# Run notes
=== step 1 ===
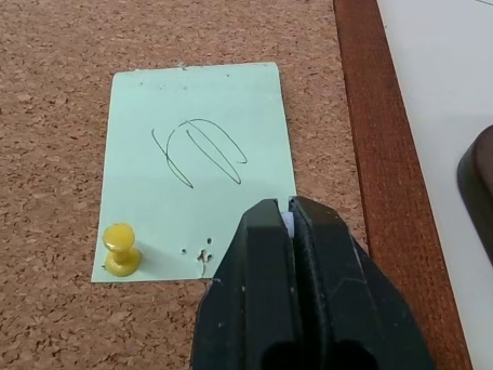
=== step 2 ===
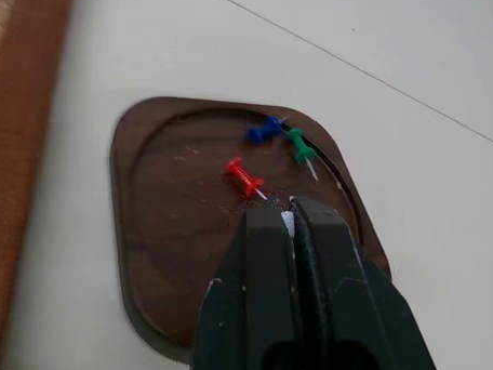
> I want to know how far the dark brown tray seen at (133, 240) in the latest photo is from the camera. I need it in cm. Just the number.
12.0
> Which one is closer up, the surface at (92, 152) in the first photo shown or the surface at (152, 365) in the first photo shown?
surface at (152, 365) in the first photo shown
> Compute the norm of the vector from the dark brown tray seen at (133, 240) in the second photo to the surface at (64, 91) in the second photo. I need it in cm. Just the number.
6.5
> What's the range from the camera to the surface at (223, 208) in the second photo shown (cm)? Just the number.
14.0
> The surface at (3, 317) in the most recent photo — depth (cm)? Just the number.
9.1
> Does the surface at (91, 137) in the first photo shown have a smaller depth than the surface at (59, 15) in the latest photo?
yes
